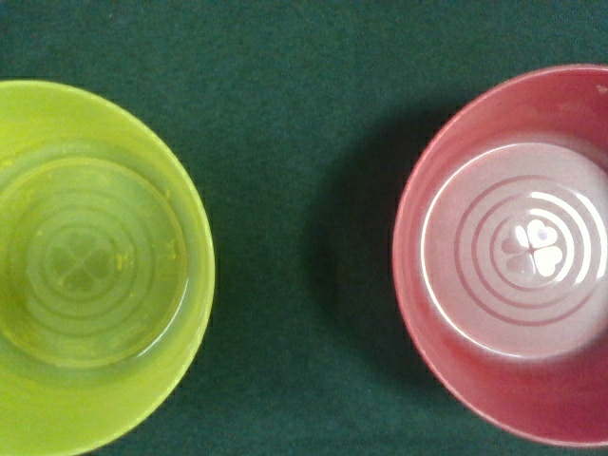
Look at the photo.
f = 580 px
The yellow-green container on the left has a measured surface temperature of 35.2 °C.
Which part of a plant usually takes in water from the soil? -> The roots usually take in water from the soil.
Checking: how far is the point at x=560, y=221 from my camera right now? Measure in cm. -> That's 22 centimeters.
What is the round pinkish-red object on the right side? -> It is a bowl.
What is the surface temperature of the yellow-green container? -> 35.2 °C
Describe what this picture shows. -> Two round bowls, one yellow-green and one pinkish red, sit apart on a dark green surface and are seen from above.
